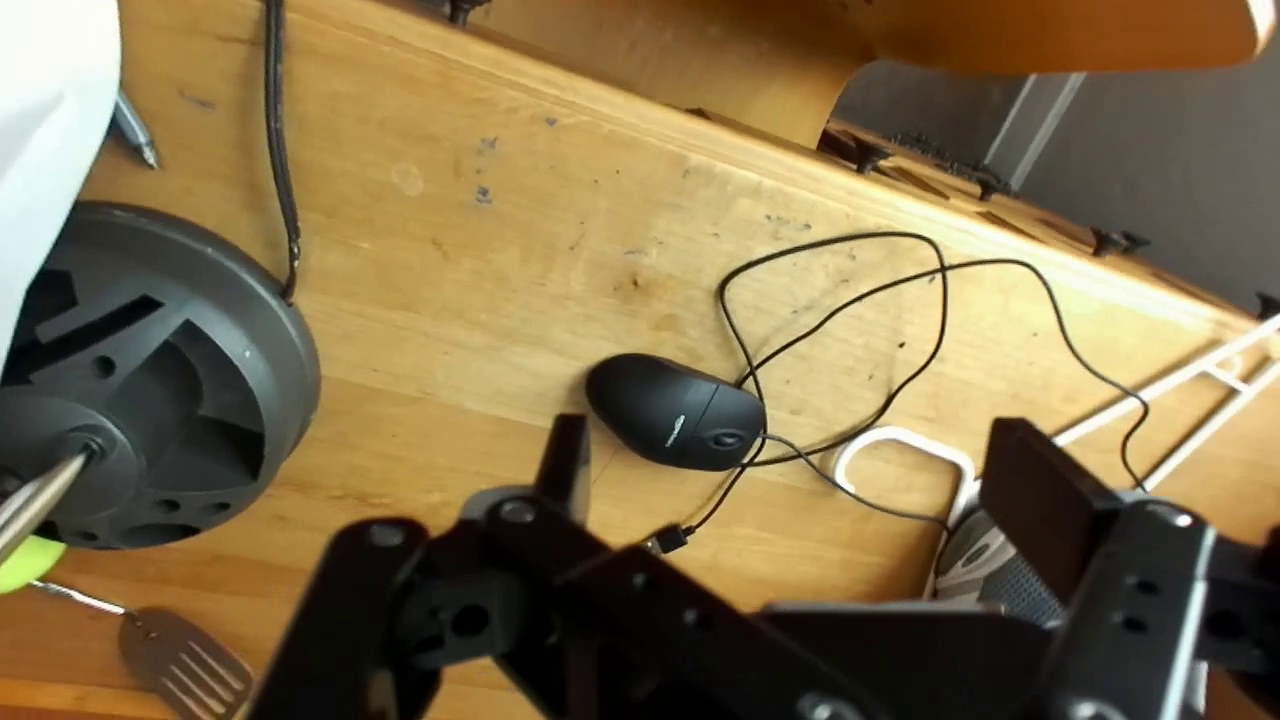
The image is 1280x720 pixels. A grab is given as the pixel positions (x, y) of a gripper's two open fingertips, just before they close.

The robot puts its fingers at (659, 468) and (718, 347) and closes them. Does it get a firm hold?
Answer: Yes

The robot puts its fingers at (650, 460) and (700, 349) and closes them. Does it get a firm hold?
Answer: Yes

